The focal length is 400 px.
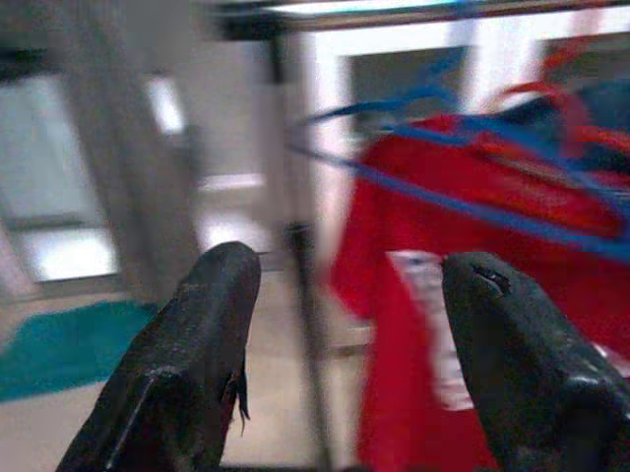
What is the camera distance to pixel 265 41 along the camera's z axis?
287mm

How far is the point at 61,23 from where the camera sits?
2.773 feet

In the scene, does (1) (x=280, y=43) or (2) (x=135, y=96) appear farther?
(2) (x=135, y=96)

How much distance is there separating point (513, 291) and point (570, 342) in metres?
0.01

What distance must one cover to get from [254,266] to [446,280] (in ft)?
0.15

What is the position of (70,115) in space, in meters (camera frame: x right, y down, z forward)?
(-0.574, -0.280, 0.920)

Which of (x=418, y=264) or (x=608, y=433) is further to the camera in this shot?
(x=418, y=264)

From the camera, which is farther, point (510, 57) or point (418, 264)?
point (510, 57)

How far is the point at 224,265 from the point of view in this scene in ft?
0.28

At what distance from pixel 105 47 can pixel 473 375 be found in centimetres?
103.7

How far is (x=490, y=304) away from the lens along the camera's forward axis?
76 millimetres

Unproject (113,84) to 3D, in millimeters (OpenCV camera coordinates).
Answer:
(-466, -347, 904)

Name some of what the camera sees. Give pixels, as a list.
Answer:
- blue hanger (461, 205)

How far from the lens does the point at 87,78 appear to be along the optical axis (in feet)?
2.92

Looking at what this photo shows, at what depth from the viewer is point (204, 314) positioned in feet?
0.23

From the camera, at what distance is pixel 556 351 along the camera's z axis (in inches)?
2.44

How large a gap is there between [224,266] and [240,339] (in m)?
0.01

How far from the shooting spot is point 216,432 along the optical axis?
72mm
